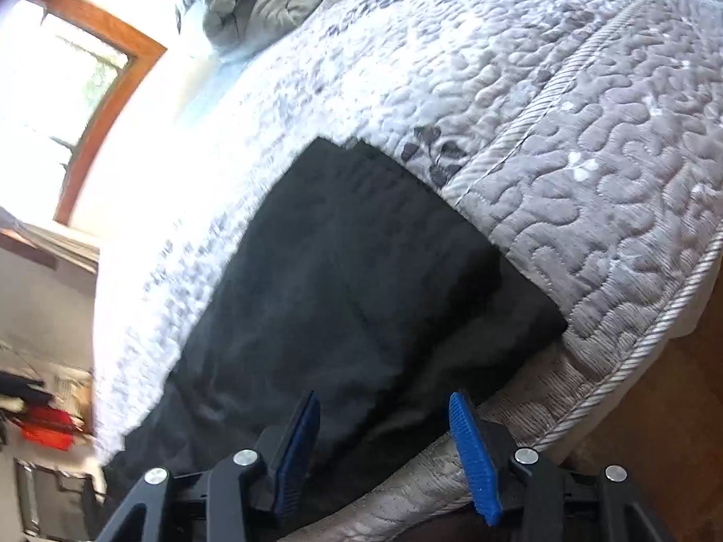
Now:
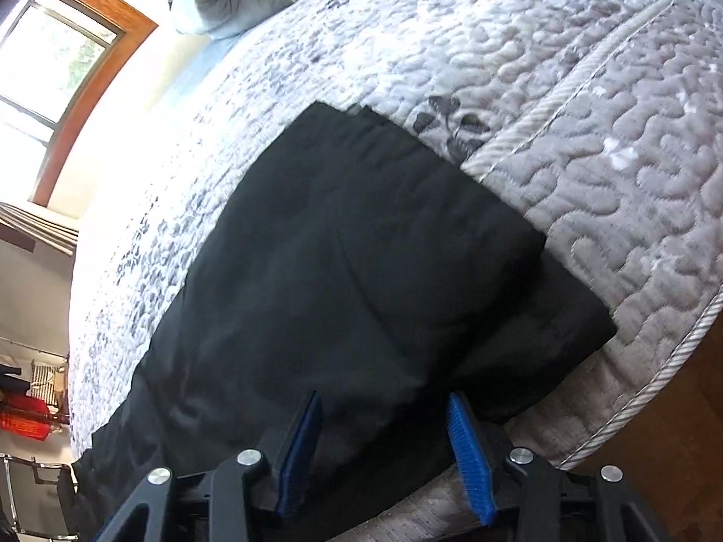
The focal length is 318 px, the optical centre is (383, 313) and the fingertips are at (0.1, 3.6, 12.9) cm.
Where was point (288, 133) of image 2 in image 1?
[296, 166]
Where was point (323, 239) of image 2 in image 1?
[325, 260]
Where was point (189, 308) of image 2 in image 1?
[217, 320]
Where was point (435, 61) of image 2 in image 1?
[419, 93]
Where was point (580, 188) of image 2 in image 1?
[543, 202]
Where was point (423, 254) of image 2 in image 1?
[398, 269]
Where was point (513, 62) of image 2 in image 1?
[489, 87]
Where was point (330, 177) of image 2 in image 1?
[331, 206]
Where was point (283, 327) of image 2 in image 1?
[294, 333]
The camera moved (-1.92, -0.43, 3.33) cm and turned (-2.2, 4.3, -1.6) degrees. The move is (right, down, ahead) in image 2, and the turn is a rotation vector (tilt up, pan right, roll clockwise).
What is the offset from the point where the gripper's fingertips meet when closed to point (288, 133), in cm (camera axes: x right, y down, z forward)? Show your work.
In image 1: (296, 166)
Lens distortion: too large to triangulate
Depth ≈ 20.4 cm
Right of the camera ≈ -7.2 cm
Down from the camera ≈ -13.6 cm
From the fingertips = (right, down, depth) - fingertips = (-7.2, -13.6, 20.4) - (0.1, 3.6, 12.9) = (-7.3, -17.2, 7.5) cm
If I closed now, would that point be between the fingertips? no
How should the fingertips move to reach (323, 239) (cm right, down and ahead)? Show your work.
In image 1: (325, 260)
Lens distortion: small
With the camera's turn undone = (325, 260) rotated by (2.2, -4.3, 1.6) degrees = (301, 244)
Shift in x = 301 - 323 = -22 px
Pixels from centre = 301 - 383 = -82 px
Depth = (focal length * move right - pixels from centre * move ahead) / shift = (318 * (-1.92) - (-82) * 3.33) / (-22) = (-610.56 - (-273.06)) / (-22) = -337.5 / (-22) = 15.3 cm
Right of the camera = (x - centre x) * depth / focal length = (323 - 383) * 15.3 / 318 = -2.9 cm
Down from the camera = (y - centre y) * depth / focal length = (239 - 313) * 15.3 / 318 = -3.6 cm
From the fingertips = (right, down, depth) - fingertips = (-2.9, -3.6, 15.3) - (0.1, 3.6, 12.9) = (-3.0, -7.2, 2.4) cm
If I closed now, would that point be between the fingertips? no
